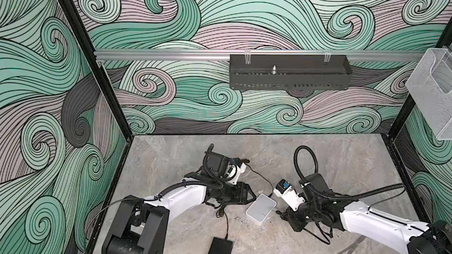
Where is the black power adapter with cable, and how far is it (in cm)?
(220, 213), 98.4 cm
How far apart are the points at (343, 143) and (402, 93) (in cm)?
30.4
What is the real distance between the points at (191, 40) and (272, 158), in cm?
54.9
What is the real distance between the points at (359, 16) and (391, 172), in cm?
60.9
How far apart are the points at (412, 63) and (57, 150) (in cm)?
124.4
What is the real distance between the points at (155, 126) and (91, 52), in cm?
39.4
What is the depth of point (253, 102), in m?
1.158
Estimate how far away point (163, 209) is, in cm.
51.4
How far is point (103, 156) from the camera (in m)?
1.089
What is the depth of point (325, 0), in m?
0.862
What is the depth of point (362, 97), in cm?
114.9
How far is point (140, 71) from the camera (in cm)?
105.1
